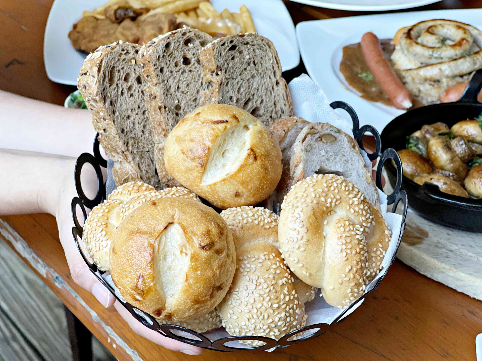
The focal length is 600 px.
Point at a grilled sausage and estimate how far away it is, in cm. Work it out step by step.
Location: (384, 72)
Endpoints: (363, 35), (406, 108)
Apparent size = √((406 - 363)² + (108 - 35)²) = 85 px
True size ≈ 10.1 cm
Distance = focal length × true size / apparent size = 600 × 10.1 / 85 = 71.3 cm
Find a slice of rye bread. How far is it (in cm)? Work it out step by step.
Location: (170, 85)
Endpoints: (163, 186), (179, 29)
Apparent size = √((179 - 163)² + (186 - 29)²) = 158 px
True size ≈ 13.4 cm
Distance = focal length × true size / apparent size = 600 × 13.4 / 158 = 50.9 cm
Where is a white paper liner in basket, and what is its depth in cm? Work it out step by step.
Location: (311, 112)
Endpoints: (274, 348), (323, 93)
Apparent size = √((323 - 274)² + (348 - 93)²) = 260 px
True size ≈ 23.2 cm
Distance = focal length × true size / apparent size = 600 × 23.2 / 260 = 53.5 cm
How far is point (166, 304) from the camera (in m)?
0.38
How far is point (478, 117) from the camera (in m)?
0.59
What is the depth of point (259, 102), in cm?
54.3
